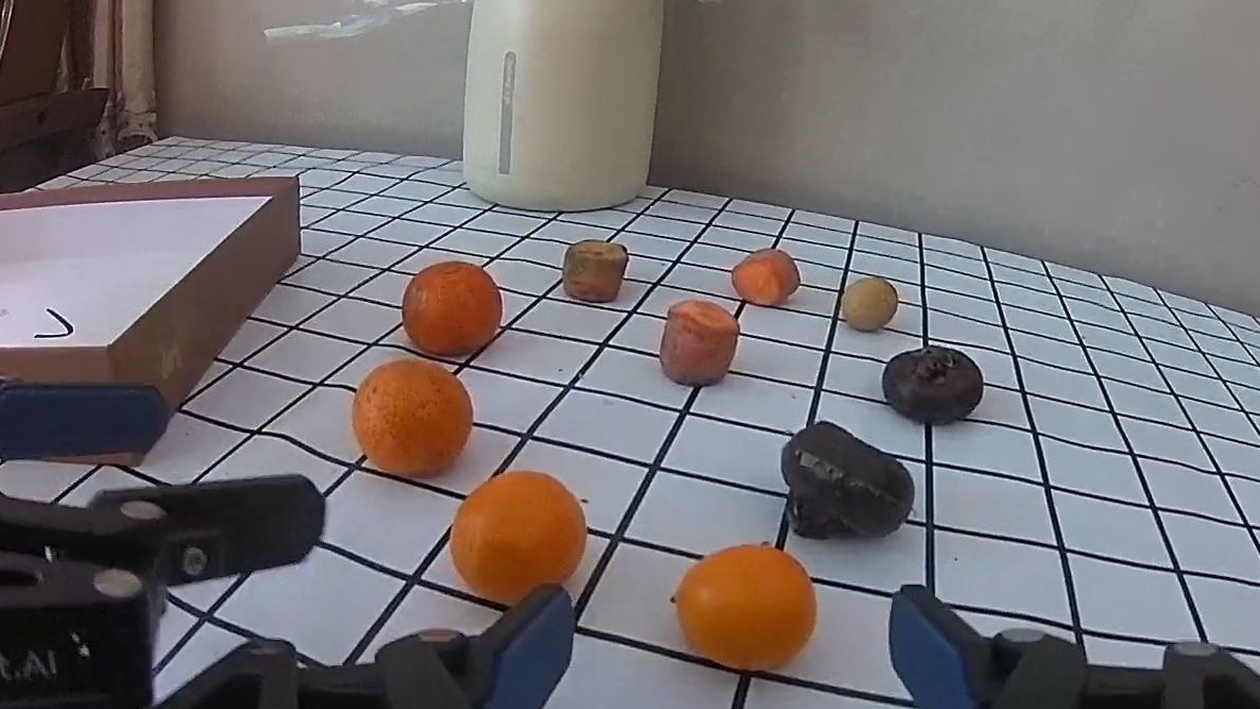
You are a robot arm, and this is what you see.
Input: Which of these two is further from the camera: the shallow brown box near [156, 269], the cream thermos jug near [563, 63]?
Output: It would be the cream thermos jug.
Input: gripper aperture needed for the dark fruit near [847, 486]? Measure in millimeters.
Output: 38 millimeters
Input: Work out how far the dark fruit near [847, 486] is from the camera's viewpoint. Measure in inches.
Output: That's 8.9 inches.
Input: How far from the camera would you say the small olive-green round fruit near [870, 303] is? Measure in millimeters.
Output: The camera is 380 millimeters from the small olive-green round fruit near [870, 303].
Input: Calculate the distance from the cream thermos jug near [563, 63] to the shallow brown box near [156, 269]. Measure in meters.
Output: 0.276 meters or so.
